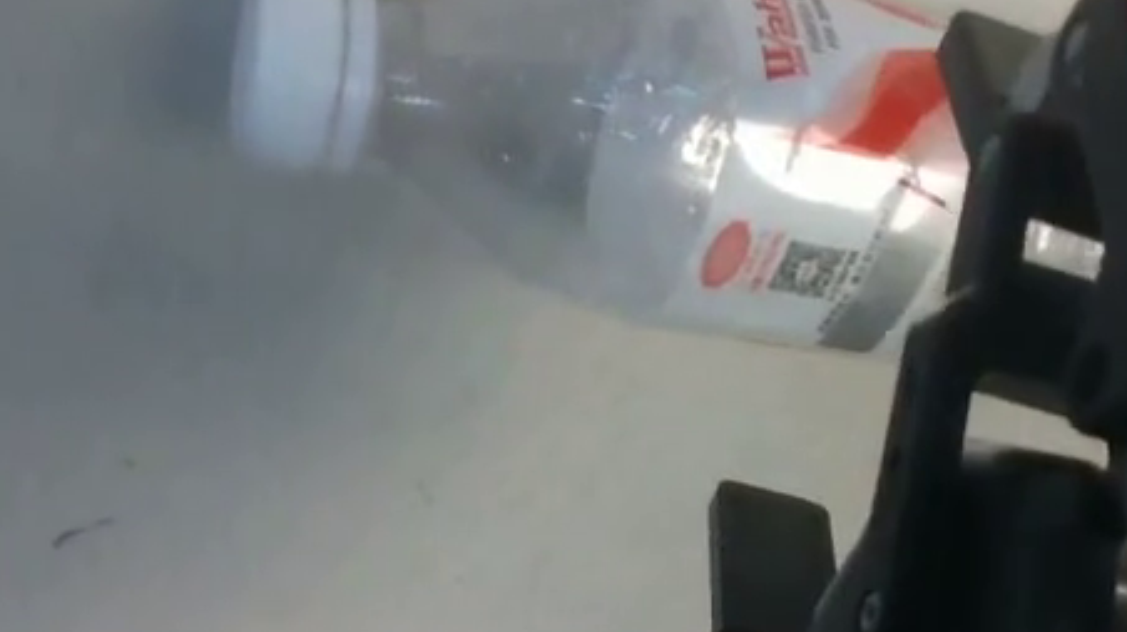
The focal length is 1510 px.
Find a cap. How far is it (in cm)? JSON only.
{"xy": [302, 103], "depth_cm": 23.9}
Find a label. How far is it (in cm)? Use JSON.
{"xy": [839, 190], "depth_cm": 25.6}
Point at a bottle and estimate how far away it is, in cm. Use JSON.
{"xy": [690, 140], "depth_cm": 24.6}
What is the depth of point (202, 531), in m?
0.364
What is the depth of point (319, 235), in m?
0.310
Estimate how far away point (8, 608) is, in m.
0.368
